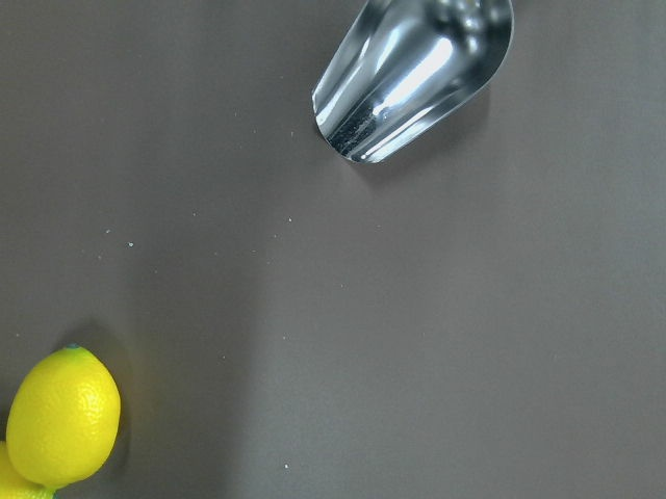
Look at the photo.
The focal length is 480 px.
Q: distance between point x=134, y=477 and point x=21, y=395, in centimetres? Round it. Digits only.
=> 10
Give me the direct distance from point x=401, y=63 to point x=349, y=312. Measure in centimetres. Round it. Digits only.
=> 18
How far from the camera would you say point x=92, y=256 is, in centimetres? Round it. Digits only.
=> 35
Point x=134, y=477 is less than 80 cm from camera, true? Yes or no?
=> Yes.
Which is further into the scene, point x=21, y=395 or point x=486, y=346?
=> point x=486, y=346
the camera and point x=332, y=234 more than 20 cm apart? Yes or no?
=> Yes.
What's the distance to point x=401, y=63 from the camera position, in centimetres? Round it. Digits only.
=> 33
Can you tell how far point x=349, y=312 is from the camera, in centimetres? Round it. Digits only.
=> 35
